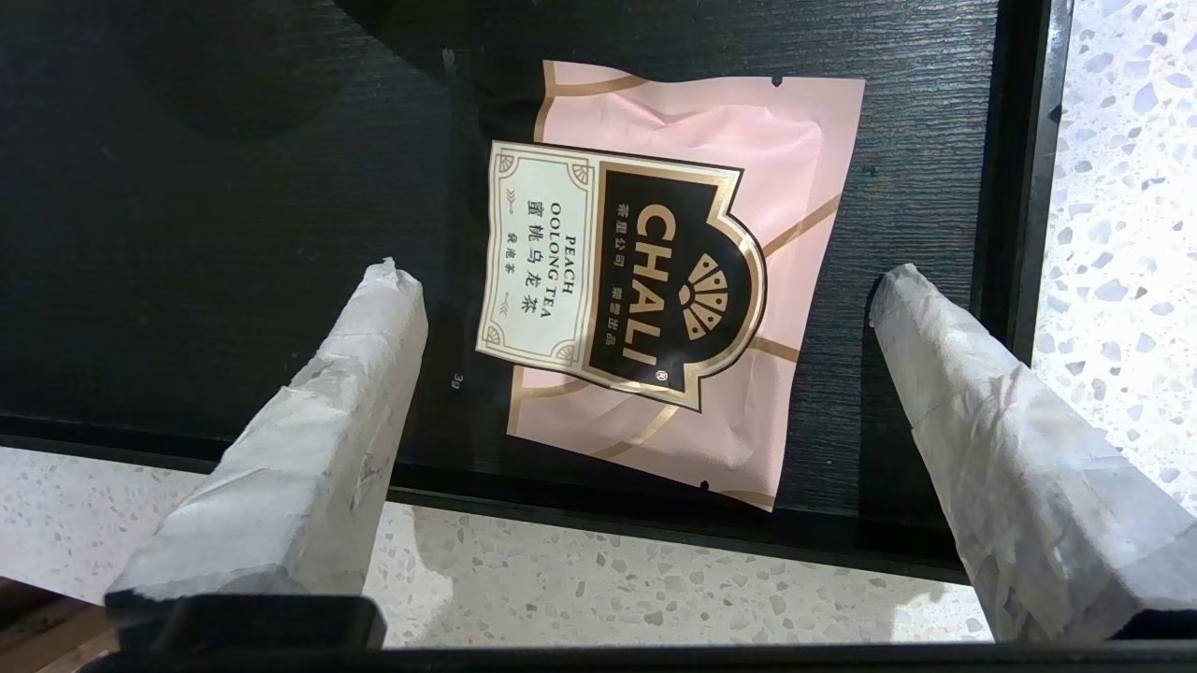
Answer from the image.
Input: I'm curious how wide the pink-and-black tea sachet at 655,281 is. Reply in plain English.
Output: roughly 0.087 metres
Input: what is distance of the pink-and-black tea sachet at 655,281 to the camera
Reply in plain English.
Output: Close to 0.129 metres.
